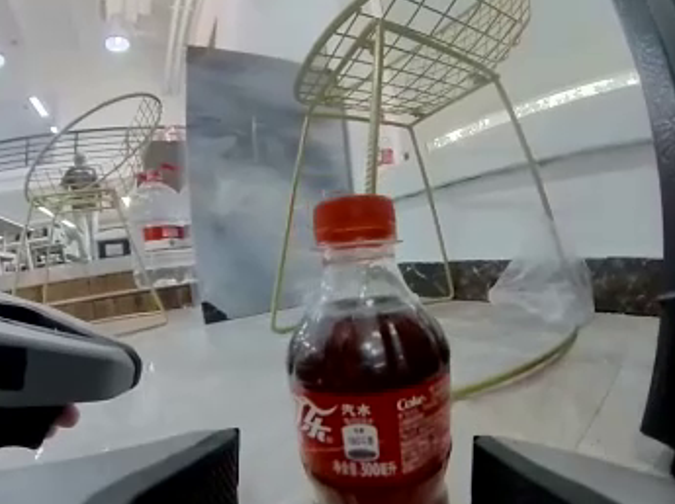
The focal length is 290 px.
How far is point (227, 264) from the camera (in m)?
0.750
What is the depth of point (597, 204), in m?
0.406
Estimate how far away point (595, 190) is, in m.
0.405
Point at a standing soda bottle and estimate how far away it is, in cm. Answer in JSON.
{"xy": [366, 368], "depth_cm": 8.1}
